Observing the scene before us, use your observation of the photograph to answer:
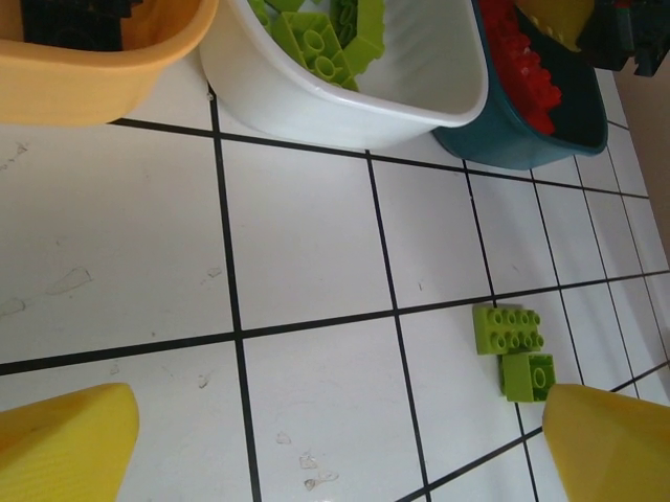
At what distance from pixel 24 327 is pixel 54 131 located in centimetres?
7.9

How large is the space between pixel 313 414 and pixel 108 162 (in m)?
0.15

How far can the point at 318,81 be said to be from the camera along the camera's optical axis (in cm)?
16.5

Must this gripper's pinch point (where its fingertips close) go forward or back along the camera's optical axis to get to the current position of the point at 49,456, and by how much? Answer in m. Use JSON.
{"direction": "back", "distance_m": 0.026}

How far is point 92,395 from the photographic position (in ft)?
0.27

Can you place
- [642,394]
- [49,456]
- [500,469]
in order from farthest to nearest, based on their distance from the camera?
1. [642,394]
2. [500,469]
3. [49,456]

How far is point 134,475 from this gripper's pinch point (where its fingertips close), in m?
0.11

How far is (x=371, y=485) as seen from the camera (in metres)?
0.21

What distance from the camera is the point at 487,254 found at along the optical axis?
0.31 m

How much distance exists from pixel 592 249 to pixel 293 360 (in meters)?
0.36

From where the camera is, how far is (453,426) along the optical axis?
254 mm

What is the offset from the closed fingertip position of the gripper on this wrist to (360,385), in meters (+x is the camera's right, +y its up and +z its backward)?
(0.013, -0.037, -0.129)

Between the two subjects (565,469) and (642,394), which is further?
(642,394)

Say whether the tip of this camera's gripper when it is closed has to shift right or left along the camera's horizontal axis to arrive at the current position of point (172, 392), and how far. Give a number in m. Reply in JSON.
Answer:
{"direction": "left", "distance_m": 0.068}

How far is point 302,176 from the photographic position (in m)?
0.23

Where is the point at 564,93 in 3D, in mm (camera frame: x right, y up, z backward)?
(203, 140, -359)

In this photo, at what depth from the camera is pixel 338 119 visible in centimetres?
19.8

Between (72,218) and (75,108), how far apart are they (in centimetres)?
4.3

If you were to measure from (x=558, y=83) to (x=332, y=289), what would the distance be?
297 mm

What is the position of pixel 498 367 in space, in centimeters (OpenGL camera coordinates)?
(11.7, -8.1, -29.1)

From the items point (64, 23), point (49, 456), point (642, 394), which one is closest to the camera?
point (49, 456)

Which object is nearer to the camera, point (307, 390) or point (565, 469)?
point (565, 469)

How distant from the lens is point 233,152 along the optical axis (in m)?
0.21

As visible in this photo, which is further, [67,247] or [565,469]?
[67,247]

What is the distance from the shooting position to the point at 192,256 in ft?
0.61

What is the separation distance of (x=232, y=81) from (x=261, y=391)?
14.2cm

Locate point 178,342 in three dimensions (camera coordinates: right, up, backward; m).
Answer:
(-0.066, -0.038, -0.175)
